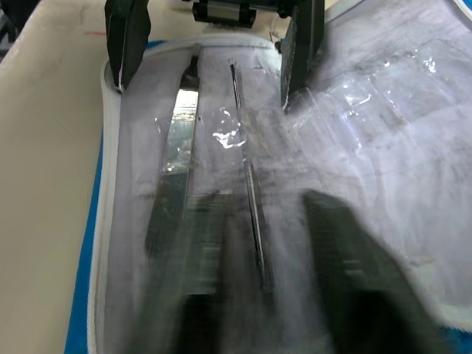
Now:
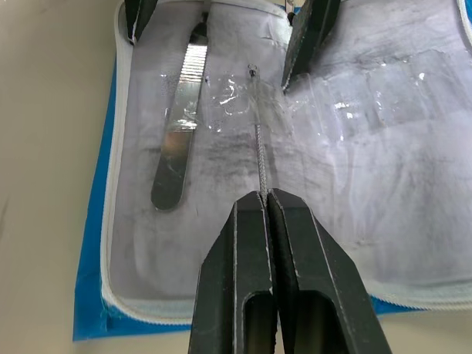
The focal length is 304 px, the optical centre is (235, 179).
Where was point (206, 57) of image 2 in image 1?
[198, 96]
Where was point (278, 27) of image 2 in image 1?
[267, 57]
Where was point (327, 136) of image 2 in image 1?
[342, 146]
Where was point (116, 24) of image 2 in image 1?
[103, 78]
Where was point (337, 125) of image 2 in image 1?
[351, 133]
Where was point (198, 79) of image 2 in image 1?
[191, 117]
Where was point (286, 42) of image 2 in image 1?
[278, 68]
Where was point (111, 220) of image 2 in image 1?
[103, 280]
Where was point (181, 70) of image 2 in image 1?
[173, 111]
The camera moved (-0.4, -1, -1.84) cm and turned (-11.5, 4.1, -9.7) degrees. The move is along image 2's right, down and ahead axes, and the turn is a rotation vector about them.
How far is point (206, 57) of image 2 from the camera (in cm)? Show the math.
In image 1: (198, 96)
Lens distortion: small
Without the rotation = (198, 96) rotated by (11.5, -4.1, 9.7) degrees = (193, 17)
Parallax in y = 17 - 57 = -40 px
Pixels from centre = 17 - 179 = -162 px
Depth = (focal length * move down - pixels from centre * move ahead) / parallax = (304 * (-1) - (-162) * (-1.84)) / (-40) = (-304 - 298.08) / (-40) = -602.08 / (-40) = 15.1 cm
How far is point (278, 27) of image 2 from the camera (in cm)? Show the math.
In image 1: (267, 57)
Lens distortion: small
Without the rotation = (267, 57) rotated by (11.5, -4.1, 9.7) degrees = (275, -13)
Parallax in y = -13 - 27 = -40 px
Pixels from centre = -13 - 179 = -192 px
Depth = (focal length * move down - pixels from centre * move ahead) / parallax = (304 * (-1) - (-192) * (-1.84)) / (-40) = (-304 - 353.28) / (-40) = -657.28 / (-40) = 16.4 cm
